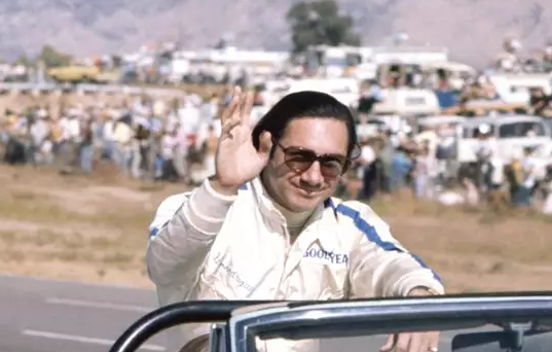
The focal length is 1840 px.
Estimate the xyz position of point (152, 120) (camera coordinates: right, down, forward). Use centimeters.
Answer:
(-279, -124, 4181)

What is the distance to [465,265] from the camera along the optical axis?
2632 centimetres

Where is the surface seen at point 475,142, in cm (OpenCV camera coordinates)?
(361, -60, 3322)

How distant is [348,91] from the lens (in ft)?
197

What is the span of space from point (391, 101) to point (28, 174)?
37.2ft

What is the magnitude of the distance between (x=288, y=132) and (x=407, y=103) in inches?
1852

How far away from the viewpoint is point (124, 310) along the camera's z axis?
19889 millimetres

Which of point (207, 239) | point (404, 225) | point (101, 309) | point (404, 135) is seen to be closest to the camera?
point (207, 239)

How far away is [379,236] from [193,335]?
57 cm

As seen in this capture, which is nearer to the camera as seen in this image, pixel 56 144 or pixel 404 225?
pixel 404 225

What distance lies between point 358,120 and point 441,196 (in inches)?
402

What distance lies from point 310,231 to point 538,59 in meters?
67.0

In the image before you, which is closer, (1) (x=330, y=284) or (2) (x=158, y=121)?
(1) (x=330, y=284)

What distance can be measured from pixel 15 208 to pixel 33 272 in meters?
14.0

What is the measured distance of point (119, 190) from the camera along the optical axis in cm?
4090

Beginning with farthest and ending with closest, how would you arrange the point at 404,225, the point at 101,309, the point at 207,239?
the point at 404,225, the point at 101,309, the point at 207,239

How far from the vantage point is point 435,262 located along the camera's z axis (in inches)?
1045

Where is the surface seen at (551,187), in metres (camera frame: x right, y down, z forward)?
(4.78, 0.21, 31.79)

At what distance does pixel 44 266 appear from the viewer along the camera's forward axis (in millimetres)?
26765

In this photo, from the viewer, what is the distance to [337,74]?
7482 centimetres

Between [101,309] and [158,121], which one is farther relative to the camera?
[158,121]

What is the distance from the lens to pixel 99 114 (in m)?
47.5

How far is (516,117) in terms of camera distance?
39.9m
